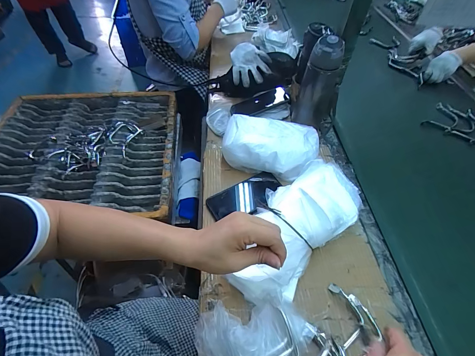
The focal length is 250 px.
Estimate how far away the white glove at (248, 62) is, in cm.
77.6
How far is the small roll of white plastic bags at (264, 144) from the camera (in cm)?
60.1
